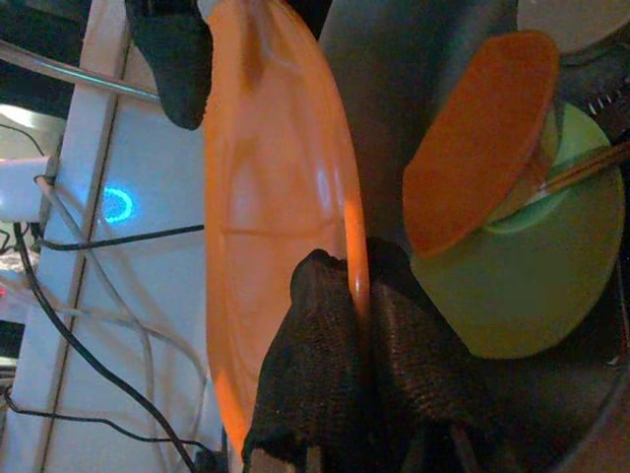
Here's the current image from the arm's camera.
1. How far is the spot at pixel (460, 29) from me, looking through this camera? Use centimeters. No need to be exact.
about 42 cm
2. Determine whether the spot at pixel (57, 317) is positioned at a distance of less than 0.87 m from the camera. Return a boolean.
true
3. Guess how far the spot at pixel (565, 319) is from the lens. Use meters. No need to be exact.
about 0.27 m
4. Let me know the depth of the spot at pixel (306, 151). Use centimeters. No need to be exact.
about 14 cm
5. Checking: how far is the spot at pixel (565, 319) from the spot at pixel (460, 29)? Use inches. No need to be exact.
about 13 in
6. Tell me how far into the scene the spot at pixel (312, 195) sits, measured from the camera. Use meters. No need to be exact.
about 0.14 m
